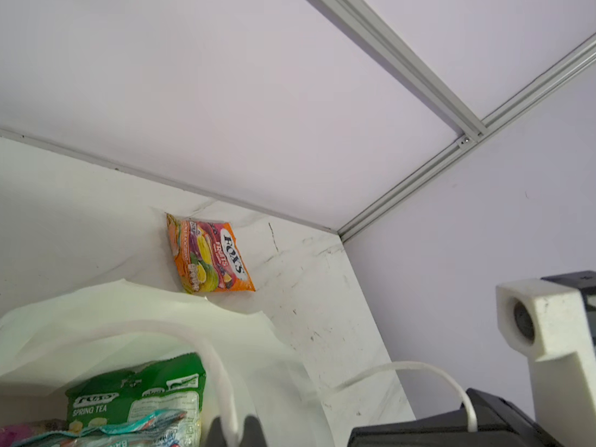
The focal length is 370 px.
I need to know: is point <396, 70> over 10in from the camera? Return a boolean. true
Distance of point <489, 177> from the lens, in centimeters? roughly 88.2cm
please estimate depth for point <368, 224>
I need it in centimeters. roughly 104.7cm
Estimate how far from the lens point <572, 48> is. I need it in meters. roughly 0.796m
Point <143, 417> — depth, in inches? roughly 10.5in
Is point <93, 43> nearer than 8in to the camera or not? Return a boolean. false
